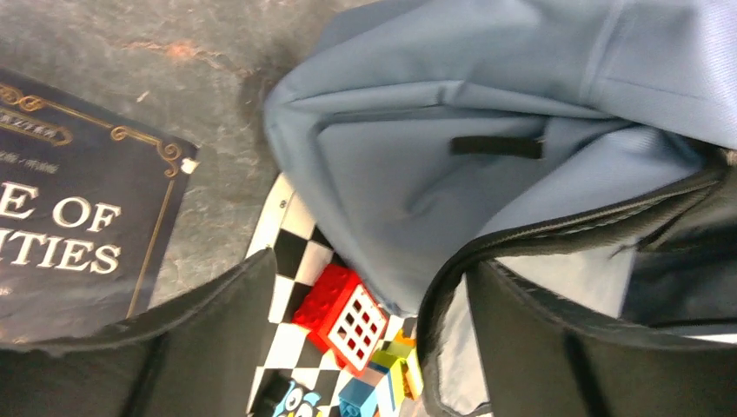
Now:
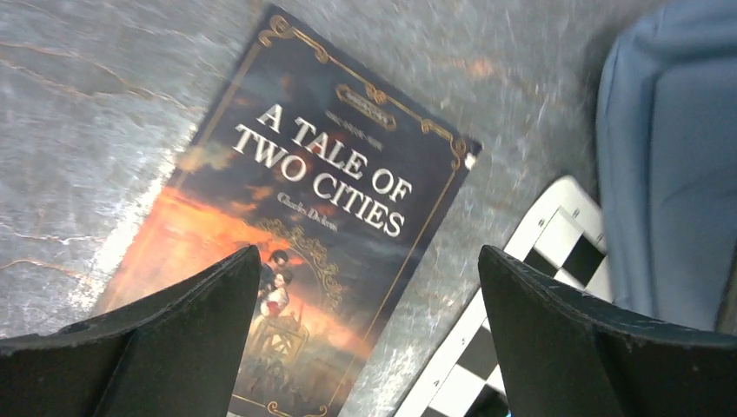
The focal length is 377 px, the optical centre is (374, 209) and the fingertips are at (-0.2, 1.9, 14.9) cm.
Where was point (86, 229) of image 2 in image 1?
out of view
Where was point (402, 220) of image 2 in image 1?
[116, 250]
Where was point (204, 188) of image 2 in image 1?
out of view
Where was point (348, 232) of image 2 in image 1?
[32, 290]
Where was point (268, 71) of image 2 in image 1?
out of view
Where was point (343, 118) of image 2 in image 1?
out of view
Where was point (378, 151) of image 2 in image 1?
[51, 176]
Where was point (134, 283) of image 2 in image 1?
out of view
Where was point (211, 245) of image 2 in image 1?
out of view
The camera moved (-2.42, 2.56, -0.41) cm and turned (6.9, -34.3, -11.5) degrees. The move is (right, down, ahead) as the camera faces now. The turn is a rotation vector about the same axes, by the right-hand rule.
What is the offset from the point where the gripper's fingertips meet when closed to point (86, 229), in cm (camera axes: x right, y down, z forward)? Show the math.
Match in image 1: out of view, so can't triangulate
Estimated depth: about 19.6 cm
Right of the camera: about -15.2 cm
Down from the camera: about 1.1 cm
From the fingertips = (right, down, depth) - fingertips = (-15.2, 1.1, 19.6) - (-0.2, 1.9, 14.9) = (-15.0, -0.8, 4.7) cm
Between the fingers? no
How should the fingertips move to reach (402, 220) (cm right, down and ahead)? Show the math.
Match in image 1: (116, 250)
Lens distortion: small
Without the rotation = (116, 250) rotated by (-6.9, 34.3, 11.5) degrees = (365, 263)
Disparity in y = 263 - 220 = 43 px
Pixels from centre = 263 - 209 = 54 px
Depth = (focal length * move down - pixels from centre * move ahead) / disparity = (377 * 2.56 - 54 * (-0.41)) / 43 = (965.12 - (-22.14)) / 43 = 987.26 / 43 = 23.0 cm
Right of the camera = (x - centre x) * depth / focal length = (402 - 374) * 23.0 / 377 = 1.7 cm
Down from the camera = (y - centre y) * depth / focal length = (220 - 209) * 23.0 / 377 = 0.7 cm
From the fingertips = (right, down, depth) - fingertips = (1.7, 0.7, 23.0) - (-0.2, 1.9, 14.9) = (1.9, -1.2, 8.1) cm
Between the fingers? no
